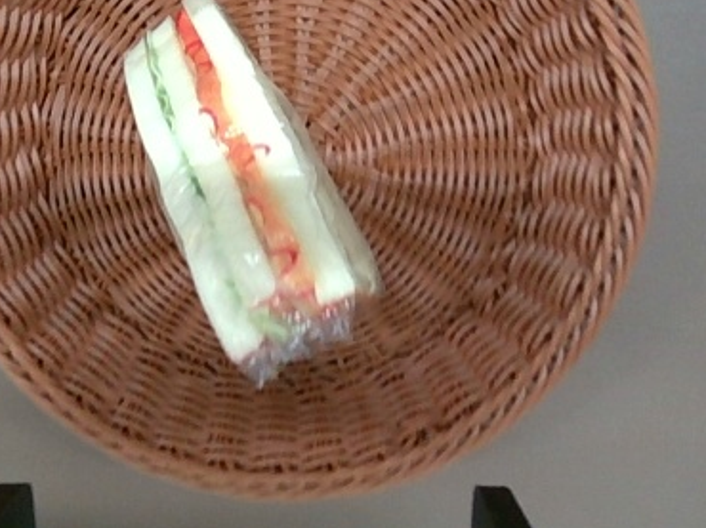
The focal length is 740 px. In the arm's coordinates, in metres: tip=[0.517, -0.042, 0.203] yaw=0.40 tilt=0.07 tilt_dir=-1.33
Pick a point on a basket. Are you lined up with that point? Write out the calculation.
Basket: pixel (498, 79)
Going straight down, the gripper lands at: (276, 376)
Gap right in the image: about 0.092 m
Gap up in the image: about 0.090 m
Image right, in the arm's axes = (cos(yaw), sin(yaw)) = (cos(0.40), sin(0.40)) = (0.921, 0.389)
Image up, in the arm's axes = (-sin(yaw), cos(yaw)) = (-0.389, 0.921)
Move = gap right * image right + gap up * image up = 0.092 * (0.921, 0.389) + 0.090 * (-0.389, 0.921) = (0.050, 0.119) m
Target = tip + move = (0.517, -0.042) + (0.050, 0.119) = (0.567, 0.077) m
Distance to move = sqrt(0.050^2 + 0.119^2) = 0.129 m
Lined up (within 0.02 m)? 0.129 >= 0.02, so no
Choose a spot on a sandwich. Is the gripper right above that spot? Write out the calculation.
Sandwich: pixel (249, 182)
Going straight down, the gripper lands at: (276, 376)
Gap right in the image: about -0.009 m
Gap up in the image: about 0.057 m
Image right, in the arm's axes = (cos(yaw), sin(yaw)) = (cos(0.40), sin(0.40)) = (0.921, 0.389)
Image up, in the arm's axes = (-sin(yaw), cos(yaw)) = (-0.389, 0.921)
Move = gap right * image right + gap up * image up = -0.009 * (0.921, 0.389) + 0.057 * (-0.389, 0.921) = (-0.030, 0.049) m
Target = tip + move = (0.517, -0.042) + (-0.030, 0.049) = (0.487, 0.007) m
Distance to move = sqrt((-0.030)^2 + 0.049^2) = 0.057 m
Lined up (within 0.02 m)? 0.057 >= 0.02, so no
